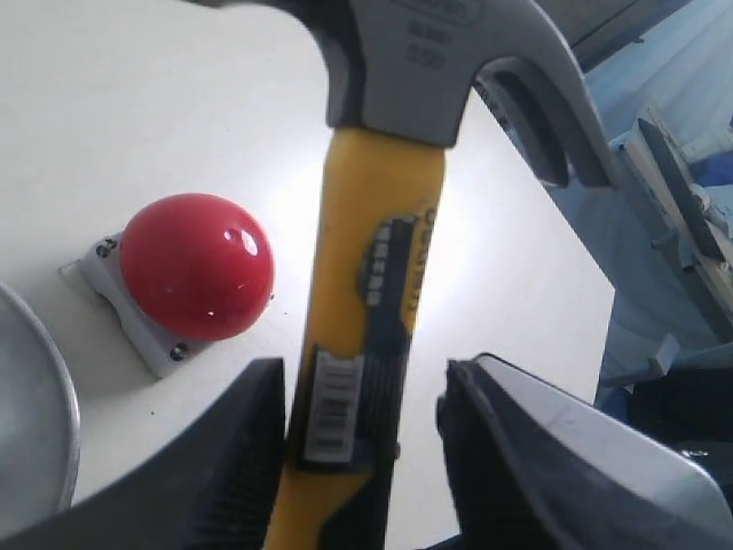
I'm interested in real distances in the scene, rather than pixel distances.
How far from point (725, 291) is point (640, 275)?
1.032 feet

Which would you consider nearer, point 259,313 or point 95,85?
point 259,313

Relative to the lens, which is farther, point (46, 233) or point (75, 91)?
point (75, 91)

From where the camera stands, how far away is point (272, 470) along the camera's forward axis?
10.4cm

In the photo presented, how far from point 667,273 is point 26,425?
2.600 m

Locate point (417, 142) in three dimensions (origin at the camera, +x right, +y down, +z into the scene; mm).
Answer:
(10, -19, 101)

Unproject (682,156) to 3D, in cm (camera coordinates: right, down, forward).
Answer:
(141.8, -41.8, 254.1)

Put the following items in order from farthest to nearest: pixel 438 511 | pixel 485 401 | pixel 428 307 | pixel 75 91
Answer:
pixel 428 307
pixel 438 511
pixel 75 91
pixel 485 401

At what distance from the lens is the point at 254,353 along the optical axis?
0.370 m

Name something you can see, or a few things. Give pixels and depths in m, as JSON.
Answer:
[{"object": "red button", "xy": [196, 267], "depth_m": 0.292}, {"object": "plate", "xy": [29, 425], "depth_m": 0.257}]

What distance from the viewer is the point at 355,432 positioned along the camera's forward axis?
10.5 cm

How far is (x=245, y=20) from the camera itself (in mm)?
530

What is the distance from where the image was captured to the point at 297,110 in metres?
0.521

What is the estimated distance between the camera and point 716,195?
2525mm

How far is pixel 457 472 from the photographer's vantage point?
10.8 cm

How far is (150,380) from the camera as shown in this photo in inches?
12.43

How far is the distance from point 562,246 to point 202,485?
807 mm

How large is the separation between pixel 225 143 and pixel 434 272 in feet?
0.786
